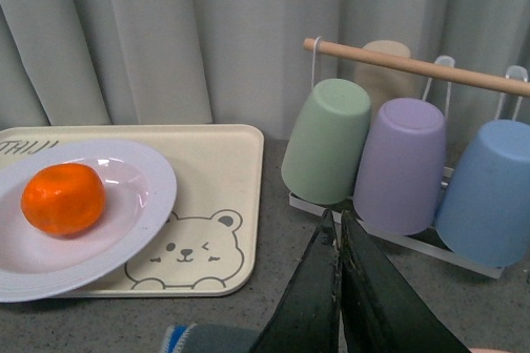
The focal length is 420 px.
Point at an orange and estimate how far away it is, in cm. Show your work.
Position in the image: (63, 200)
Edge pixels: (63, 164), (63, 234)
Size in pixels = 234 - 164 = 70 px
Real size ≈ 7.2 cm
Depth = focal length * real size / size in pixels = 420 * 7.2 / 70 = 43.2 cm
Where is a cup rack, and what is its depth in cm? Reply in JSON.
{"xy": [514, 84], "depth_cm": 36.6}
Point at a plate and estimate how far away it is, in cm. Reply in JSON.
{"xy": [7, 263], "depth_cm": 39.9}
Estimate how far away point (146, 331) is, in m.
0.36
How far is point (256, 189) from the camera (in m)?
0.51
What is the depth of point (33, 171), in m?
0.49
